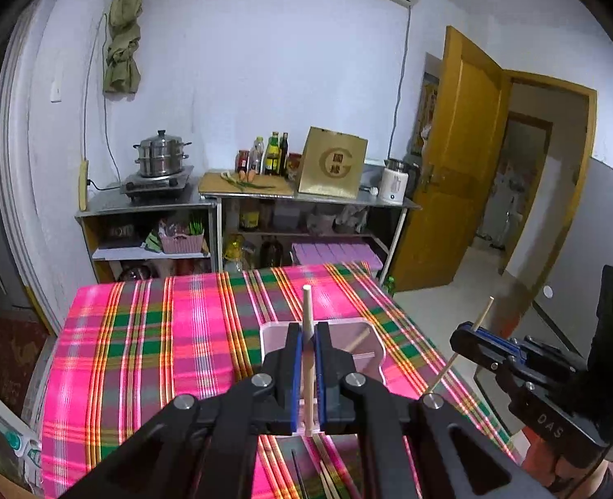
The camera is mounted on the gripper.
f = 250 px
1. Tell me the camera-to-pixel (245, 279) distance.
59 cm.
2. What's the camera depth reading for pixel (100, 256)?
99 cm.
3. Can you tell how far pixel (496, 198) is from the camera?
287 cm.
